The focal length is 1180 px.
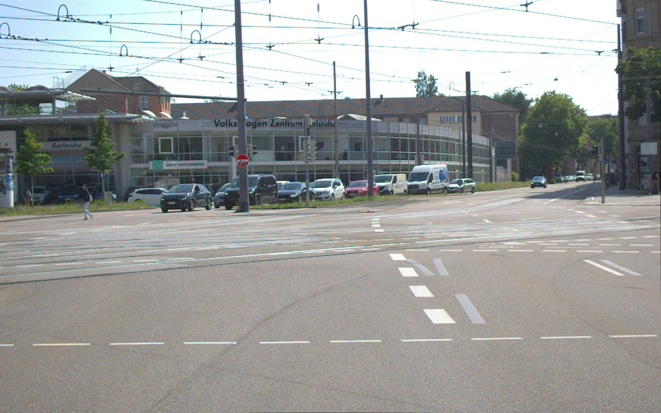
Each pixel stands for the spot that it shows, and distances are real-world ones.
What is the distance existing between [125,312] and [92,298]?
166cm

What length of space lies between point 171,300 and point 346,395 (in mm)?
7117

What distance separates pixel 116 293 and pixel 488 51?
22.3 m

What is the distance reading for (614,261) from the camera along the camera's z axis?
21.6 meters

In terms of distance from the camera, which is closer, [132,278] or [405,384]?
[405,384]

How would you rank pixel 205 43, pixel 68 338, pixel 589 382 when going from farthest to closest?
pixel 205 43 → pixel 68 338 → pixel 589 382

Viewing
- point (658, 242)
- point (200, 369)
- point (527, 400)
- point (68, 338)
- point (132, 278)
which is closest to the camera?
point (527, 400)

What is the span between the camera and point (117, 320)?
13248 millimetres

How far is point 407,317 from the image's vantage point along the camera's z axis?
13.6 metres

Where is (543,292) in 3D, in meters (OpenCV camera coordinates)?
(2.98, 1.24, 16.30)

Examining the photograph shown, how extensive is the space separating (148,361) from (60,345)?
1306 millimetres

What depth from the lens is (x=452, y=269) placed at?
65.2 ft

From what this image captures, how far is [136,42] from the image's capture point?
31812mm

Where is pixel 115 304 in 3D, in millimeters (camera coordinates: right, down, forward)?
(-2697, 1285, 14968)

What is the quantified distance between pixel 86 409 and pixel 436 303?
305 inches

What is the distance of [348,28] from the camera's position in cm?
3047

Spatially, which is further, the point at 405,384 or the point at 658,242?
the point at 658,242

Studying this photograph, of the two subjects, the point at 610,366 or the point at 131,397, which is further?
the point at 610,366

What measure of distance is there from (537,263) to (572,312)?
6935 millimetres

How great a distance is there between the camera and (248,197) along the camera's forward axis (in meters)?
62.5

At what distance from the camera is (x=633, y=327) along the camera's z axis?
12.8 metres

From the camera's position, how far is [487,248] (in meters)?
24.5

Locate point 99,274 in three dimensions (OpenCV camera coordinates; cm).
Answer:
(-368, 116, 1898)
